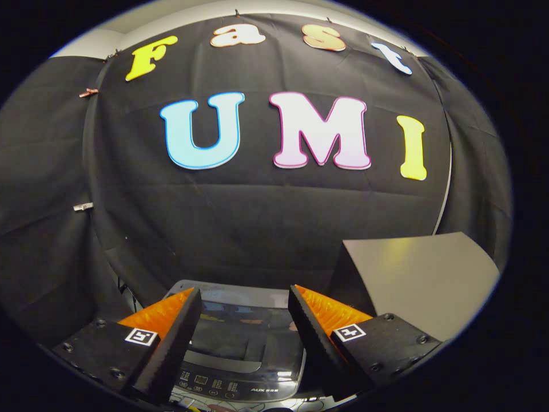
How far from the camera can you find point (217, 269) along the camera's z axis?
0.752 m

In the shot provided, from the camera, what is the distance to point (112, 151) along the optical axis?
23.54 inches

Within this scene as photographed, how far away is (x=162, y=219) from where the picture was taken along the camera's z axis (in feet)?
2.278

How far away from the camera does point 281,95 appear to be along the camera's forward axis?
0.549 meters

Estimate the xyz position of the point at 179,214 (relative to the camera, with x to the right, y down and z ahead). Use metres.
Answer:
(-0.378, 0.036, 0.685)

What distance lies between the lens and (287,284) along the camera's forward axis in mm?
761

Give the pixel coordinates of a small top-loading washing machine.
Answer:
(239,337)

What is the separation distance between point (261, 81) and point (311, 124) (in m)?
0.258

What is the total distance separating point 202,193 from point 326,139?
1.640 ft

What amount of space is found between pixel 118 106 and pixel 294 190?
3.105 feet

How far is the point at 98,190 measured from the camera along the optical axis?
2.098 ft

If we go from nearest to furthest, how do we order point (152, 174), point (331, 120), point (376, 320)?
point (376, 320)
point (331, 120)
point (152, 174)

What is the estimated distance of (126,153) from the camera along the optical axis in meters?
0.605

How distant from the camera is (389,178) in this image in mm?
616

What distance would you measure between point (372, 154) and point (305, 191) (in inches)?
11.99

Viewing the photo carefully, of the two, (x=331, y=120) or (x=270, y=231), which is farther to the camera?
(x=270, y=231)

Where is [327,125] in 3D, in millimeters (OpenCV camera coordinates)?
(194, -315, 575)

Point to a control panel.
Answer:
[217, 383]

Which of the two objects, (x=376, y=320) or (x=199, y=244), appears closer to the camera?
(x=376, y=320)
